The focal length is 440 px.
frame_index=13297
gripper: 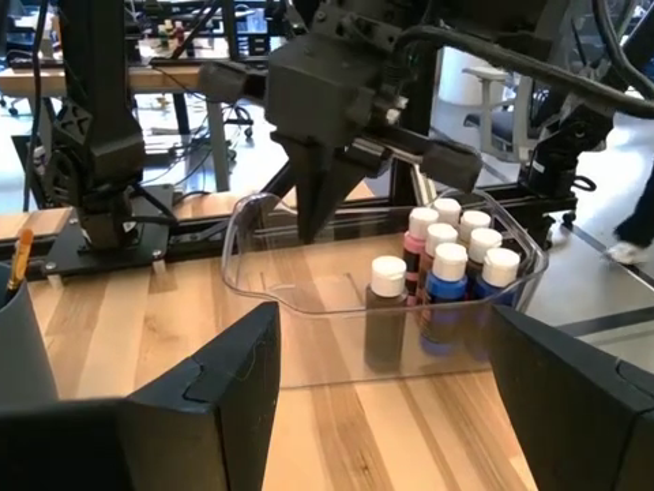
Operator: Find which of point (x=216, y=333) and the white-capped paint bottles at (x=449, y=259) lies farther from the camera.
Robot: My answer is point (x=216, y=333).
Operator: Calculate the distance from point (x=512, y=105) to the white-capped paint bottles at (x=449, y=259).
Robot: It's about 195.6 cm.
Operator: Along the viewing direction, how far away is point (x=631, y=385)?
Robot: I'd estimate 6.2 cm.
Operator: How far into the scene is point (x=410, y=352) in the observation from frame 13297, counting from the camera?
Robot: That's 35.4 cm.
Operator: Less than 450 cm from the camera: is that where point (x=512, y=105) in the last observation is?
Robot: yes
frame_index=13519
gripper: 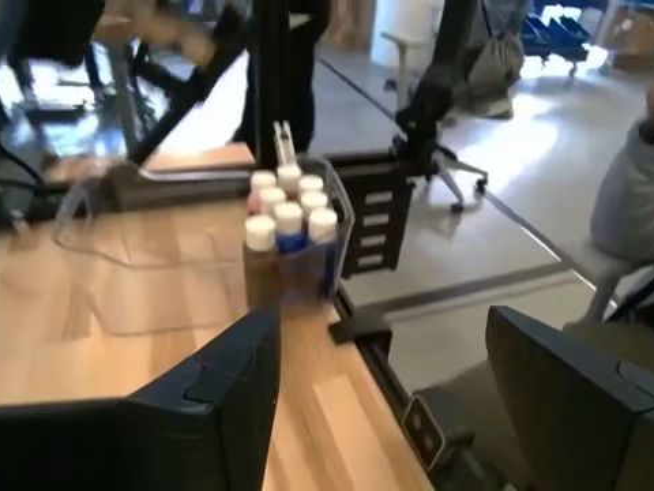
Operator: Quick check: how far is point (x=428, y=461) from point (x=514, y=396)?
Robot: I'd say 26.1 cm.
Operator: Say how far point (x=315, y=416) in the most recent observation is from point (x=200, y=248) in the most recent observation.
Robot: Estimated: 26.3 cm.
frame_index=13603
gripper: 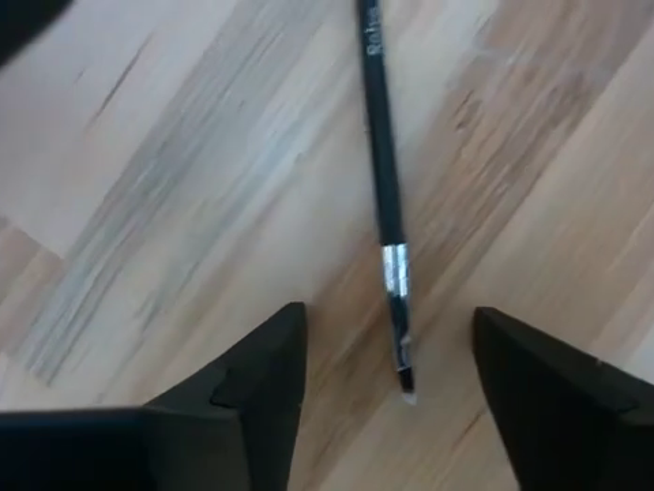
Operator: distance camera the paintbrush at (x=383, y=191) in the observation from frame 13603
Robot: 9.3 cm or so.
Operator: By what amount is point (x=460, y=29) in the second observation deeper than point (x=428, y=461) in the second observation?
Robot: Around 28.0 cm deeper.
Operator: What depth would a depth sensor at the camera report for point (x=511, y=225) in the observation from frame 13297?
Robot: 38.6 cm, roughly.
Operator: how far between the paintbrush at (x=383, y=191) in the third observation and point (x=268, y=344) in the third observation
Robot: 3.9 cm
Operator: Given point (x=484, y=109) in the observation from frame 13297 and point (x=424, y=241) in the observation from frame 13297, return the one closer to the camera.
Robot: Point (x=424, y=241) in the observation from frame 13297 is in front.
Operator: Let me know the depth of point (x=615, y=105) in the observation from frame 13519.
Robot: Estimated at 416.0 cm.
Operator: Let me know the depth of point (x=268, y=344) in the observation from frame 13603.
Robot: It's about 8.1 cm away.
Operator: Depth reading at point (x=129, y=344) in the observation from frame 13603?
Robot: I'd say 10.2 cm.
